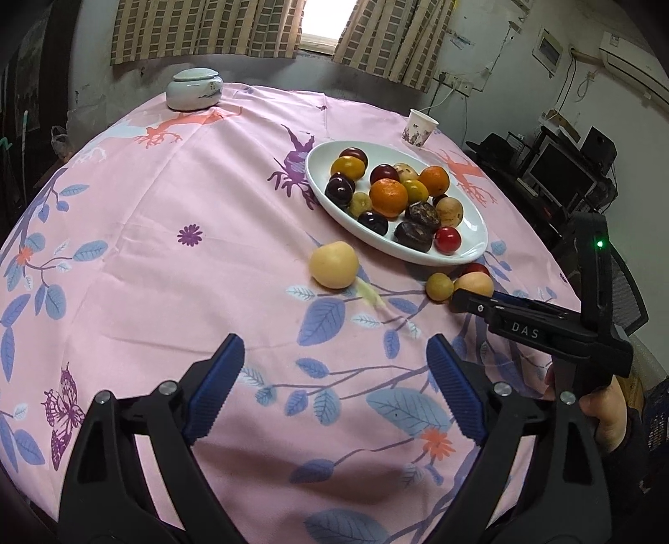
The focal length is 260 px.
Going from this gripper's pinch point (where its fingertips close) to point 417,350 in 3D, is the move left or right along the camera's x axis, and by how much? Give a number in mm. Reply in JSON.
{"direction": "right", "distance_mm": 67}

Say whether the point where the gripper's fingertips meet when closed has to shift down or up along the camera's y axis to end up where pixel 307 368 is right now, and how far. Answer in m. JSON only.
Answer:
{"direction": "down", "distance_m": 0.034}

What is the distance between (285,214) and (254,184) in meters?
0.063

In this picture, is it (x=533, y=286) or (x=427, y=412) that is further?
(x=533, y=286)

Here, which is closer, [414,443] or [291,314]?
[414,443]

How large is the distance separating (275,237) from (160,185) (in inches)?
6.44

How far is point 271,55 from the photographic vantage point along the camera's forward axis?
757 mm

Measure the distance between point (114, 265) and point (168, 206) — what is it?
88 millimetres

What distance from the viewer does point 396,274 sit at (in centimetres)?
24.6

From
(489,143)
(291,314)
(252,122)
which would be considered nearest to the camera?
(291,314)

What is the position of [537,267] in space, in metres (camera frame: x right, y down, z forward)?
(0.346, 0.003, 0.338)

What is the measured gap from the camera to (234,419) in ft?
0.412

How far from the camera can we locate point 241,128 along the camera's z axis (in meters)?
0.367

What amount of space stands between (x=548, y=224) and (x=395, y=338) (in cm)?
105.8

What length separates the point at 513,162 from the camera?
1.103 m

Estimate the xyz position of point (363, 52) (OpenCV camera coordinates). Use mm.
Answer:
(121, -895, 798)

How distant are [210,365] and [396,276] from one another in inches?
7.67

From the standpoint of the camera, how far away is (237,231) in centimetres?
22.9

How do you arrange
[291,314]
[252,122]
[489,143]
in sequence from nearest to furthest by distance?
[291,314]
[252,122]
[489,143]

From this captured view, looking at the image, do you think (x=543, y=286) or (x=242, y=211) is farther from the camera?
(x=543, y=286)

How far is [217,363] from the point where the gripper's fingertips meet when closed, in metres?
0.063

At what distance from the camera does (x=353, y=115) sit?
57.6 cm

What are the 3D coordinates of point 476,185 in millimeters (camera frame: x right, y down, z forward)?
(304, -172, 473)

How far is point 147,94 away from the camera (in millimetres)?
776

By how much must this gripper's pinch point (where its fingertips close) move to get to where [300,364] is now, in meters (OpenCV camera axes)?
(-0.022, 0.032, 0.033)

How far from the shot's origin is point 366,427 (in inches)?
5.61

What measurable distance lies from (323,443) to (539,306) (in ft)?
0.729
